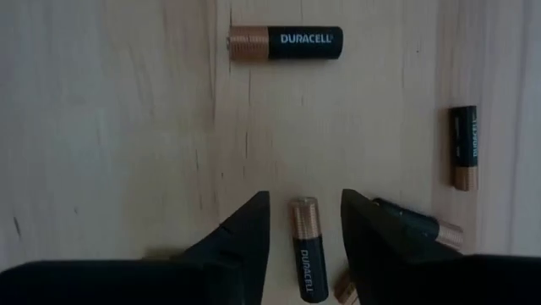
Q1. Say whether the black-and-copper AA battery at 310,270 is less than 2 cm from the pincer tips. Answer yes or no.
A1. no

